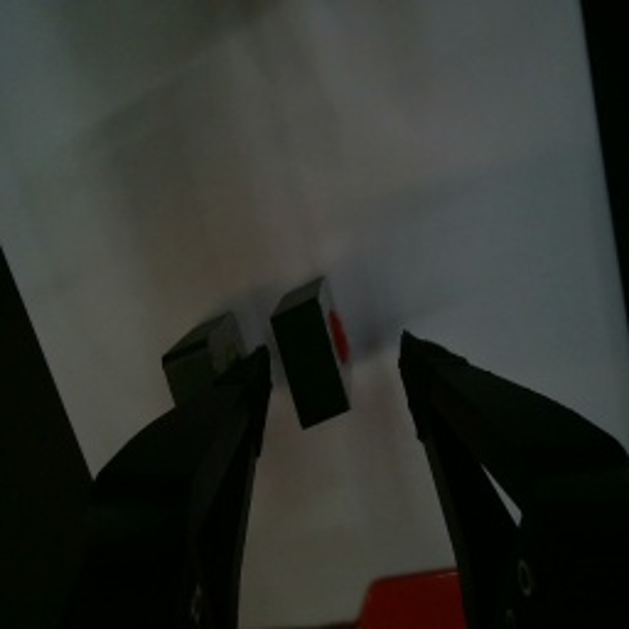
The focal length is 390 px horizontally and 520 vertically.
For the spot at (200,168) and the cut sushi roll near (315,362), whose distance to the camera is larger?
spot at (200,168)
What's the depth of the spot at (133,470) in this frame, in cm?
7.5
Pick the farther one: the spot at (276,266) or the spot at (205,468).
spot at (276,266)
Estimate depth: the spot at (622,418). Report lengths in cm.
18.3
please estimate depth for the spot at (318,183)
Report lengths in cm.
18.1
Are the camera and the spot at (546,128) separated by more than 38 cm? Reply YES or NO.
NO.
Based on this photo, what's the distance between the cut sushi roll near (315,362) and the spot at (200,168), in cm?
9.3
